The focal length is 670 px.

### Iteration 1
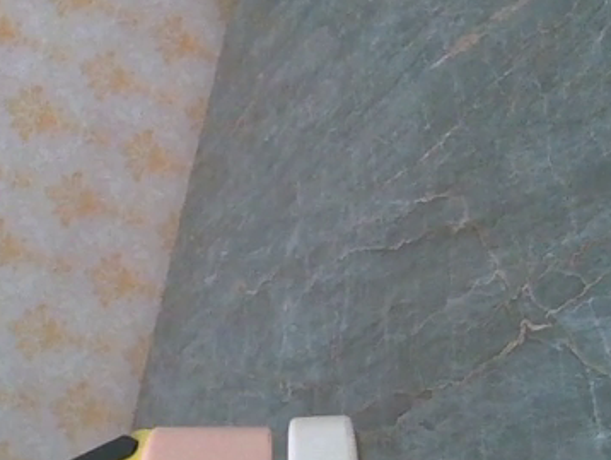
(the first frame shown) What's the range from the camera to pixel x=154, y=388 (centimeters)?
From the look of it, pixel x=154, y=388 is 58.6 centimetres from the camera.

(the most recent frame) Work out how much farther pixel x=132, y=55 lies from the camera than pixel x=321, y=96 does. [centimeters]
Measured from the camera, pixel x=132, y=55 sits behind pixel x=321, y=96 by 26.3 centimetres.


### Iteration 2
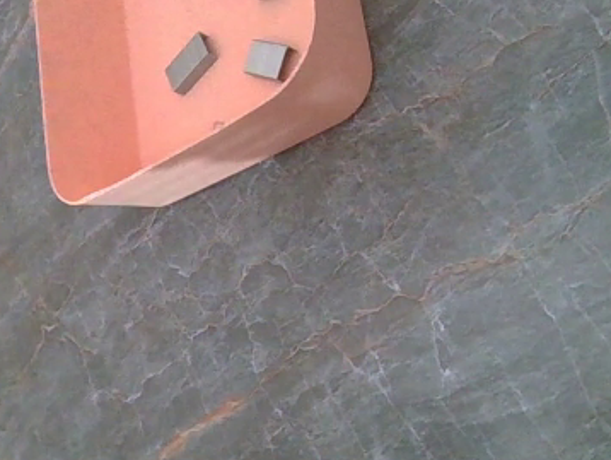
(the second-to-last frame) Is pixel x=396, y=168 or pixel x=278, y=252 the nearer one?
Of pixel x=396, y=168 and pixel x=278, y=252, nearest the camera position is pixel x=396, y=168.


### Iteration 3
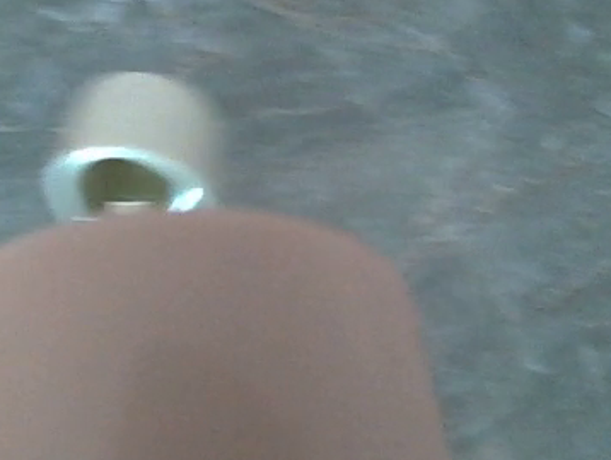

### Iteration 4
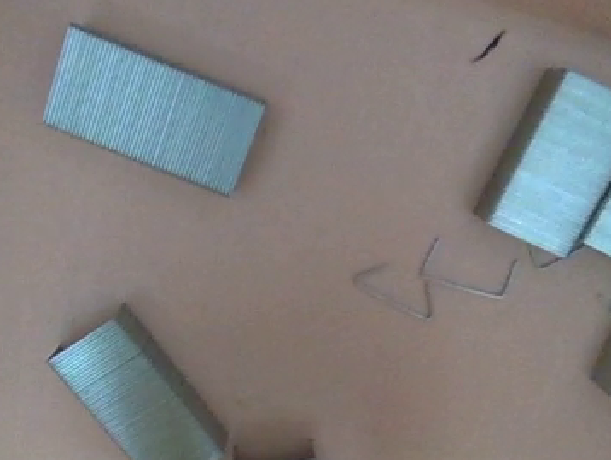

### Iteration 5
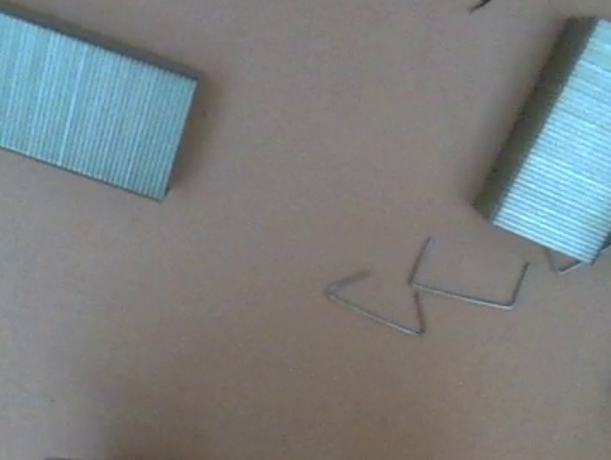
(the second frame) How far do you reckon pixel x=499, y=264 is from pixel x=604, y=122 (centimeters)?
Measured point to point, pixel x=499, y=264 and pixel x=604, y=122 are 4.6 centimetres apart.

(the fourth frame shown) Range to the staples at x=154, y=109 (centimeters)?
The scene depth at the staples at x=154, y=109 is 8.3 centimetres.

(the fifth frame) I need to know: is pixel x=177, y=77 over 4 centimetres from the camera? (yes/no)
Yes

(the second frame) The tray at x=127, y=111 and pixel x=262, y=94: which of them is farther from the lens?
Of the tray at x=127, y=111 and pixel x=262, y=94, the more distant from the viewpoint is the tray at x=127, y=111.

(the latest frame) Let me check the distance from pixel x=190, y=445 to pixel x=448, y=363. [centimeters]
The straight-line distance between pixel x=190, y=445 and pixel x=448, y=363 is 3.4 centimetres.

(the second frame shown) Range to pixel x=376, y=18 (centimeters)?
The camera is separated from pixel x=376, y=18 by 23.1 centimetres.

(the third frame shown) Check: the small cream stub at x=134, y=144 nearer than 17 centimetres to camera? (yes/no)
Yes

